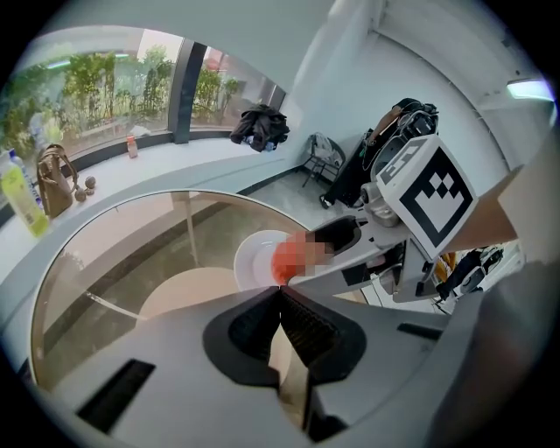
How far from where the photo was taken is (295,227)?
0.34 m

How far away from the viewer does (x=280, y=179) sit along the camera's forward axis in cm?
168.7

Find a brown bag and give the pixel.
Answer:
(54, 178)

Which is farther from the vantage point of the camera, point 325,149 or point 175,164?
point 325,149

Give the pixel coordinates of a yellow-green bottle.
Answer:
(20, 202)

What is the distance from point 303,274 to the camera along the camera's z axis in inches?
5.34

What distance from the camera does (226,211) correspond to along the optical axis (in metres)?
0.32

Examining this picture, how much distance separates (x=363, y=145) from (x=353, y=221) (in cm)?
208.3

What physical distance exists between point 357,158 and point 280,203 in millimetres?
1425

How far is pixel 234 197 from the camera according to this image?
0.33 metres

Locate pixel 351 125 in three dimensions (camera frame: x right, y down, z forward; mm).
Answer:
(1140, -1564, 1669)

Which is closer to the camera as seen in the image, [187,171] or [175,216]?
[175,216]

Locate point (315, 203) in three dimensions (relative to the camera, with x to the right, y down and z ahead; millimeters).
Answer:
(440, -248, 1582)

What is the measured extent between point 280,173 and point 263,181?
0.40 m

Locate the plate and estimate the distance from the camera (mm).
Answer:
[256, 259], 210 mm

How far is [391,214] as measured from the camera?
10.0 cm

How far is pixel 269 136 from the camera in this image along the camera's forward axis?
2.983 ft

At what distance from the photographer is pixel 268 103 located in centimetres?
108.6

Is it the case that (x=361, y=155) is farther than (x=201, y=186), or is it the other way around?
(x=361, y=155)

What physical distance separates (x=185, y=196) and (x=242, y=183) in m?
0.73
